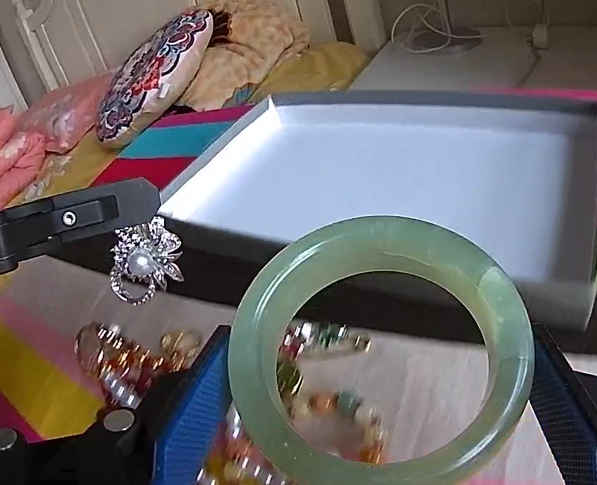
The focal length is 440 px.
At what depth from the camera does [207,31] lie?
2.887 ft

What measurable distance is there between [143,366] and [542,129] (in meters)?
0.306

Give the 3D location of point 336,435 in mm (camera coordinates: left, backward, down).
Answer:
(-14, -176, 83)

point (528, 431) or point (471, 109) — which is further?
point (471, 109)

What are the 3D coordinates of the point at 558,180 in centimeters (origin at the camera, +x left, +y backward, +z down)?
(-16.0, -23.7, -3.8)

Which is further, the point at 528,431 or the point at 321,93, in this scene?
the point at 321,93

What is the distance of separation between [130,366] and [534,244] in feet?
0.785

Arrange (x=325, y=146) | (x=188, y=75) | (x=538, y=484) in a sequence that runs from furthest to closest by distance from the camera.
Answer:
(x=188, y=75)
(x=325, y=146)
(x=538, y=484)

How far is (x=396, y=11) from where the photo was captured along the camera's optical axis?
0.928m

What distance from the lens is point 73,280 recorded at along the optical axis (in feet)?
1.134

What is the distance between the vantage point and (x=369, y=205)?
0.282 meters

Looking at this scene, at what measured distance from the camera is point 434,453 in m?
0.085

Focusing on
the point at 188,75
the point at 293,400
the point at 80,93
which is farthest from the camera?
the point at 80,93

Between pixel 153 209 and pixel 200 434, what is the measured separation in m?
0.108

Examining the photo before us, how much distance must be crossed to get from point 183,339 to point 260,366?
6.25 inches

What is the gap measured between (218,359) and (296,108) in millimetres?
325

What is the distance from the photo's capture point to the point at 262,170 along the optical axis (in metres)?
0.357

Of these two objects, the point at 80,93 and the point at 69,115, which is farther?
the point at 80,93

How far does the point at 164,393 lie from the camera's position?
0.291ft

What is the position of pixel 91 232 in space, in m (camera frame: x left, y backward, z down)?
(0.081, -0.159, -0.003)

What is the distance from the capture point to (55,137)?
118.7 centimetres

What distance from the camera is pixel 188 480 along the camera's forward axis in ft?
0.261

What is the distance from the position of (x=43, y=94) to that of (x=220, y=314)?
2.128 m
